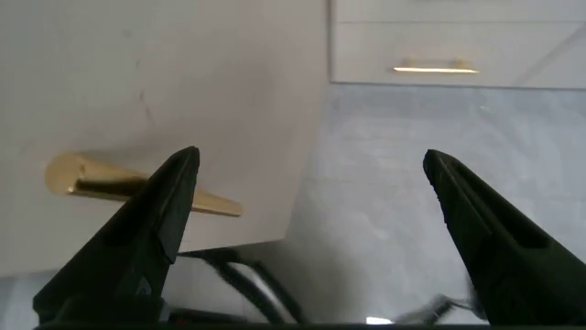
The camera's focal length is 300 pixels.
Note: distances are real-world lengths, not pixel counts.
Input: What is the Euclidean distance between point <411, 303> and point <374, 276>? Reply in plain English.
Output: They're about 102 mm apart.
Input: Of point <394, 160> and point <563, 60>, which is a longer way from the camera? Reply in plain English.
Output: I think point <394, 160>.
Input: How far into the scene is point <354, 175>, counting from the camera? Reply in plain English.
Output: I'd estimate 793 mm.
